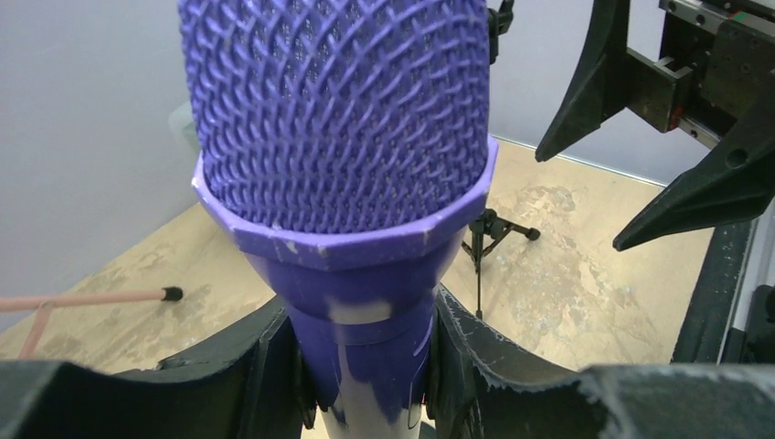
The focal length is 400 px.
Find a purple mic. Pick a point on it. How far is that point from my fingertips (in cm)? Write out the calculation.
Where the fingertips would meet: pixel (372, 286), depth ≈ 14.8 cm
Purple mic: pixel (340, 84), depth ≈ 5.3 cm
Ahead = object depth − fingertip depth = 5.3 − 14.8 = -9.5 cm
Right of the fingertips ≈ 0.0 cm
Down from the fingertips ≈ -4.3 cm
Distance = √(ahead² + right² + down²) = √((-9.5)² + 0.0² + (-4.3)²) = 10.4 cm
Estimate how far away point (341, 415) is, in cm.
10.8
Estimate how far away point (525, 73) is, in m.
0.666
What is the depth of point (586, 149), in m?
0.667
